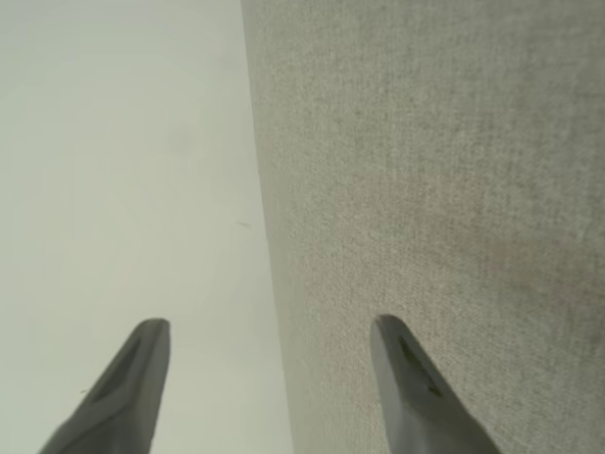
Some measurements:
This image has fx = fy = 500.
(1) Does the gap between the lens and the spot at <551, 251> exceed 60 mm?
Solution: Yes
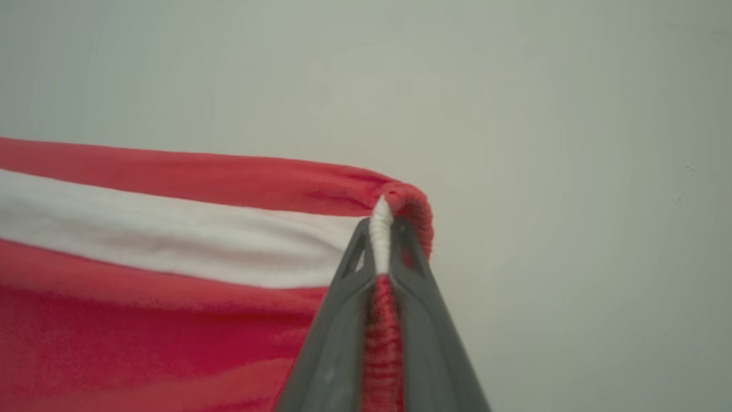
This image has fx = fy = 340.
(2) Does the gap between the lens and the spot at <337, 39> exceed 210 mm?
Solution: Yes
